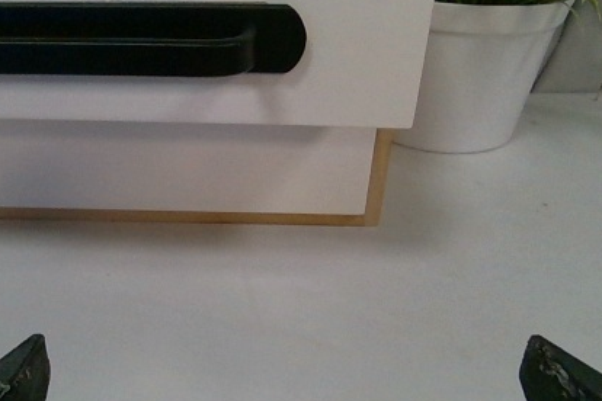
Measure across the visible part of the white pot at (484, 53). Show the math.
Actual size ≈ 13.2 cm
Edges: (460, 152), (501, 6)
Size in pixels = √((501 - 460)² + (152 - 6)²) = 152 px
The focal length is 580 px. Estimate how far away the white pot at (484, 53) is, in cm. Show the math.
Distance from the camera = focal length × actual size / size in pixels = 580 × 13.2 / 152 = 50.4 cm
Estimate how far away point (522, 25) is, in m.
0.447
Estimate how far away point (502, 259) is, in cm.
38.4
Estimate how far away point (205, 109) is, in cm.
27.0
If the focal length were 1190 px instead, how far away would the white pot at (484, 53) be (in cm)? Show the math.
Distance from the camera = focal length × actual size / size in pixels = 1190 × 13.2 / 152 = 103.3 cm
